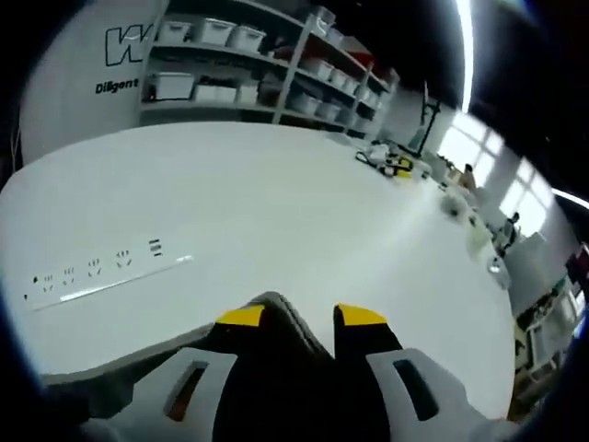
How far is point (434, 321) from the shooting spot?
0.194m

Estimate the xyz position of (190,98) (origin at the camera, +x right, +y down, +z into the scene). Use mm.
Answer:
(-1109, -1261, 1504)

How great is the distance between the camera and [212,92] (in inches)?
60.96

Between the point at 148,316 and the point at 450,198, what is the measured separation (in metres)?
0.901

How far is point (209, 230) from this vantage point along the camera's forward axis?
0.223 metres

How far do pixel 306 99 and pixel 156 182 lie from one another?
2558 millimetres

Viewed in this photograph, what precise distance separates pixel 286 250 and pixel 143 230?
183 mm

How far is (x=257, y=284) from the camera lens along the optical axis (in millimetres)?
185

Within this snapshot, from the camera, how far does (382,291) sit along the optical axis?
222mm

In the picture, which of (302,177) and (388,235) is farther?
(302,177)

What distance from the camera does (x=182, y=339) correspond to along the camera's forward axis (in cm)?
11.5

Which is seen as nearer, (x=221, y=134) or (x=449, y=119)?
(x=221, y=134)

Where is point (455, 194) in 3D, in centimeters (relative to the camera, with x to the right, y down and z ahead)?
(62.5, -10.3, 59.0)

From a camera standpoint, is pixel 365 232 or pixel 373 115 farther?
pixel 373 115

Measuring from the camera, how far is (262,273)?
199mm

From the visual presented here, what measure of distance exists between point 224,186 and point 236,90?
2.077 meters

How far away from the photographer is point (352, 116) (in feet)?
9.227
